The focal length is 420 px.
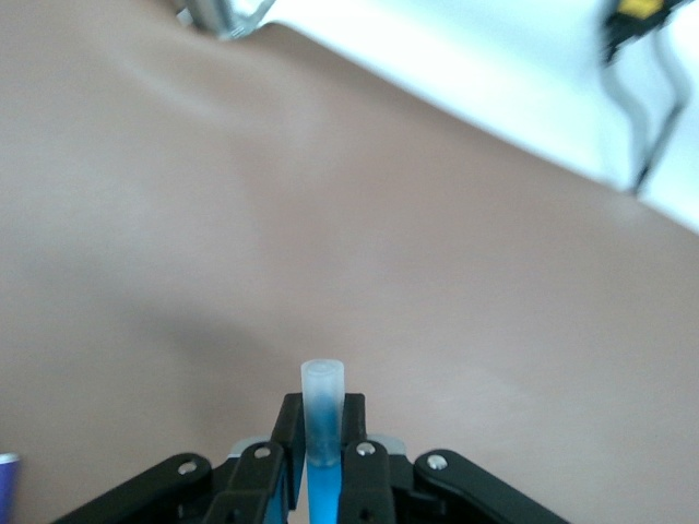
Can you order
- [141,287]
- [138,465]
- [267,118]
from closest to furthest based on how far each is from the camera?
[138,465]
[141,287]
[267,118]

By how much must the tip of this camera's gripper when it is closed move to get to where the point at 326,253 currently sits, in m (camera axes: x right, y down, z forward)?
(-0.014, -0.069, 0.236)

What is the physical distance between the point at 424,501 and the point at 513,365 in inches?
11.92

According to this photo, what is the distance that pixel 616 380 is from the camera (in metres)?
0.38

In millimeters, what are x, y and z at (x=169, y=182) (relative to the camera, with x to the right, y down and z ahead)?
(-179, -80, 414)

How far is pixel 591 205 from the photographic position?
411 mm

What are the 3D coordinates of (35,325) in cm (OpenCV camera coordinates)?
(-28.9, 5.7, 38.2)

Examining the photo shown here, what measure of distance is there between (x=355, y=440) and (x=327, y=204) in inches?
12.05

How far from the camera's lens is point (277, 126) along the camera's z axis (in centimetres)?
42.9

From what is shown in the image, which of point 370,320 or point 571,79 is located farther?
point 571,79

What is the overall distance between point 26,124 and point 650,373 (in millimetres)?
648

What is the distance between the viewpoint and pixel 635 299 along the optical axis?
0.39 m

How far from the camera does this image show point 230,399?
0.37 m

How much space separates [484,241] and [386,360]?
0.15m

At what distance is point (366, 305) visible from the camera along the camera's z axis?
38.9cm

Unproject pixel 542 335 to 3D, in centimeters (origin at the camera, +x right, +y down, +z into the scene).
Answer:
(17.3, 6.6, 38.4)

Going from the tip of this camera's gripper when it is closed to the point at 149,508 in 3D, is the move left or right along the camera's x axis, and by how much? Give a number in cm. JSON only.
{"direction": "left", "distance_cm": 3.5}

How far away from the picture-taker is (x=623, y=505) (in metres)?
0.35

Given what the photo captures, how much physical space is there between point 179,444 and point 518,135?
43.8cm

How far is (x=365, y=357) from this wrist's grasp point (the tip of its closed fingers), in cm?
21.8

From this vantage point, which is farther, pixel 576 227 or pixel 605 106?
pixel 605 106

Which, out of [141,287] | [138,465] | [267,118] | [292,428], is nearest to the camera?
[292,428]

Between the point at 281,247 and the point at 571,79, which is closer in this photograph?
the point at 281,247

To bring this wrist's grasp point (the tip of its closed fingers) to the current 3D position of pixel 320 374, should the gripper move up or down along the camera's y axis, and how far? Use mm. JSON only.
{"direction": "up", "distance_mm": 22}

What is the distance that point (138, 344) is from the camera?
379 millimetres

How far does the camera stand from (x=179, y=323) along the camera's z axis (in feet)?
1.26

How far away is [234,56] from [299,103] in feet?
0.30
